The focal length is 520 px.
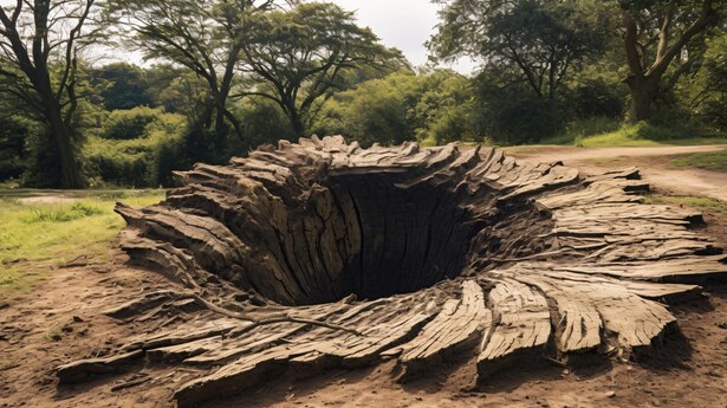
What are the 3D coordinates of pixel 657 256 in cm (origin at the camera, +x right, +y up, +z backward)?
(222, -39, -396)

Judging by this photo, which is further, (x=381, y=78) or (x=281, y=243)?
(x=381, y=78)

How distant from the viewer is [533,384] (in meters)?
2.61

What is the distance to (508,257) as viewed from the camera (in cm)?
497

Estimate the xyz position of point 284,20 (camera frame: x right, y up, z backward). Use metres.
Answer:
(-3.19, 7.38, -21.04)

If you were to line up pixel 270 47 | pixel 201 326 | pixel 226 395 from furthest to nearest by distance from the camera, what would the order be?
1. pixel 270 47
2. pixel 201 326
3. pixel 226 395

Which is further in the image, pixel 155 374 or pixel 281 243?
pixel 281 243

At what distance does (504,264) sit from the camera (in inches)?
188

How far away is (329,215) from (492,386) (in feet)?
13.5

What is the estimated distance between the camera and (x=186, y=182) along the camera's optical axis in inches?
247

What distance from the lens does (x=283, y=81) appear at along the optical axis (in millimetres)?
22808

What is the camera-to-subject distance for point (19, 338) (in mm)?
3450

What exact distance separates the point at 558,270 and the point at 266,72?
794 inches

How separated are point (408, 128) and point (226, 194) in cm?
1734

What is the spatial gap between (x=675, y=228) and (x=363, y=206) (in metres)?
3.47

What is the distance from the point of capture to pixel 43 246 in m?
5.27

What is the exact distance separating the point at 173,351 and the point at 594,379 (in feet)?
7.72

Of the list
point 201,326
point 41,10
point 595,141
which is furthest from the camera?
point 41,10

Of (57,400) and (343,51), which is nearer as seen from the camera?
(57,400)

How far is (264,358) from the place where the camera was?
294 centimetres

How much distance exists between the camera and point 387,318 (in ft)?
11.4

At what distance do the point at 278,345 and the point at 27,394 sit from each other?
1391mm

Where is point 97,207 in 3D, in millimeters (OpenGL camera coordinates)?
(-3642, -49, -7135)
